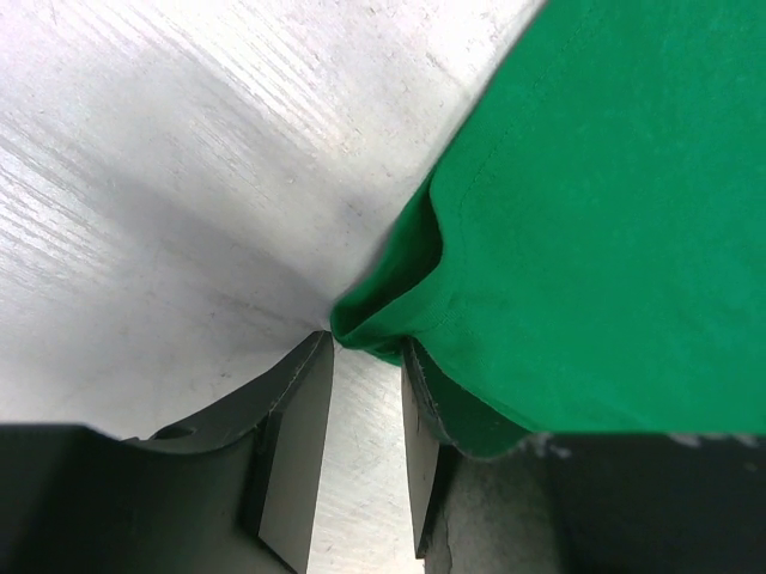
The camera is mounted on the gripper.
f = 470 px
the green cloth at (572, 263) camera range - 185 mm
left or right from the jaws to the green cloth - right
